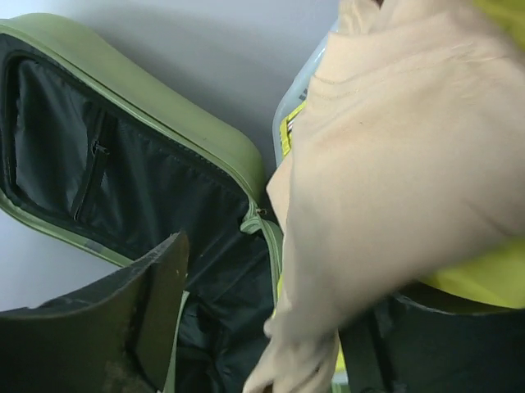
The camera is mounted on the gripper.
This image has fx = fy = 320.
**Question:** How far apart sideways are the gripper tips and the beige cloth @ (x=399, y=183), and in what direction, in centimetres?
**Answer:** 3.7 centimetres right to line up with the beige cloth.

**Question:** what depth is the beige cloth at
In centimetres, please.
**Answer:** Depth: 8.2 centimetres.

